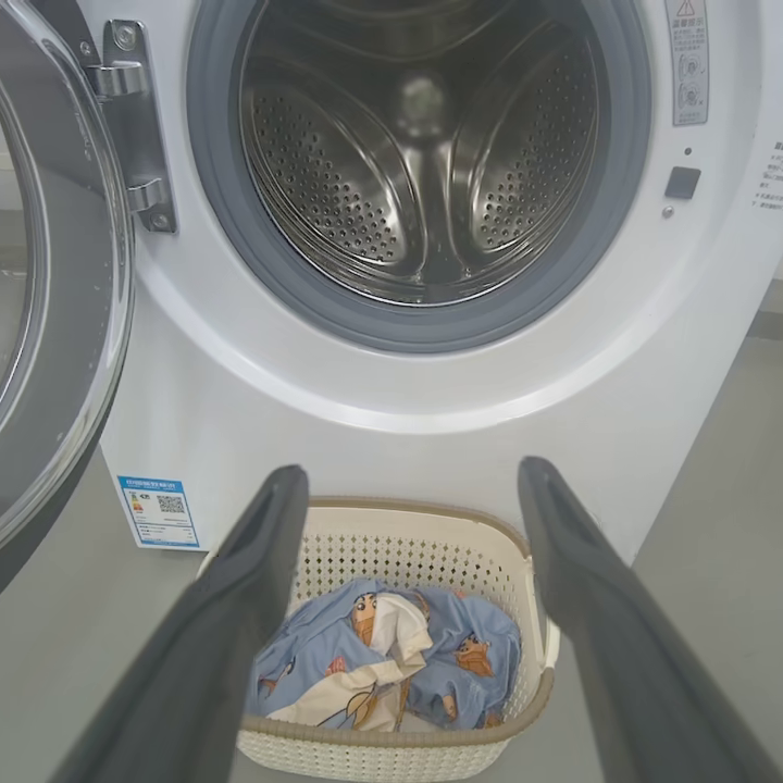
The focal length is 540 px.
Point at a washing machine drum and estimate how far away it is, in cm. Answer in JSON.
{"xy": [420, 177], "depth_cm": 42.1}
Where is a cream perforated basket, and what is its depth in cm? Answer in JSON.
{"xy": [410, 545], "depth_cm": 55.3}
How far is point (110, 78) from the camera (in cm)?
32.1
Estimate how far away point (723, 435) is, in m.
0.913
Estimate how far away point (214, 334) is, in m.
0.455
